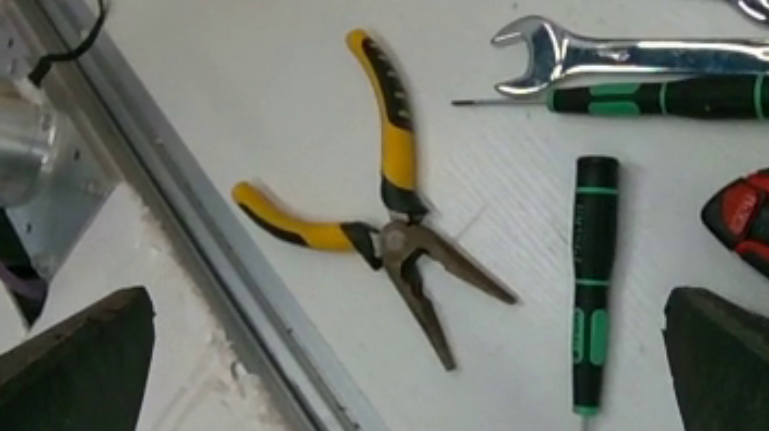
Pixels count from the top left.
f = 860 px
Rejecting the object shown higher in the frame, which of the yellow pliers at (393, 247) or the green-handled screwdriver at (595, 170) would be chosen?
the yellow pliers

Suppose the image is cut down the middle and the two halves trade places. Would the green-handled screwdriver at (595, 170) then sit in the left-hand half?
yes

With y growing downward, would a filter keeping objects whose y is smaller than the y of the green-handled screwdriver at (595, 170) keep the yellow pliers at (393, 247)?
no

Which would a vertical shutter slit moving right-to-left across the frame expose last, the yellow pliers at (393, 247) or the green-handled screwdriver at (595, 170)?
the yellow pliers

